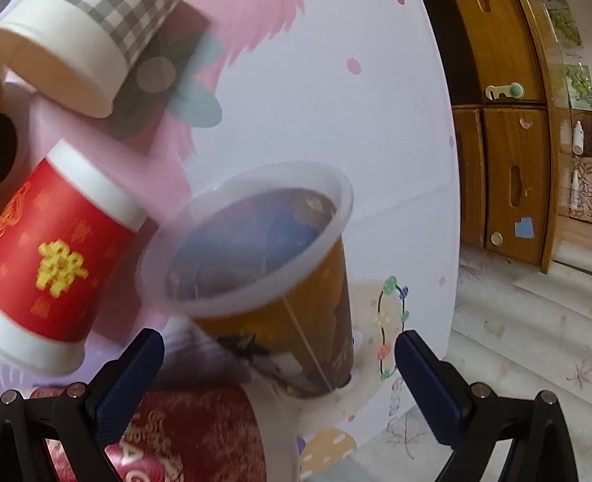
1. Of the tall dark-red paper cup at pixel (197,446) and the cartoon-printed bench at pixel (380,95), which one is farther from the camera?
cartoon-printed bench
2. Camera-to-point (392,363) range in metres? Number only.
0.290
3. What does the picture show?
Black gripper fingers are near a translucent-rimmed cup on a printed surface, with other cup-like containers around it and wooden furniture on a tiled floor beyond.
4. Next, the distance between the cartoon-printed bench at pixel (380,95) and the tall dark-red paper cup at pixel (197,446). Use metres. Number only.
0.266
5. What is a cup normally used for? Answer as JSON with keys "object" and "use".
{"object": "cup", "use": "holding drinks"}
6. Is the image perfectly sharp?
No, partly blurry
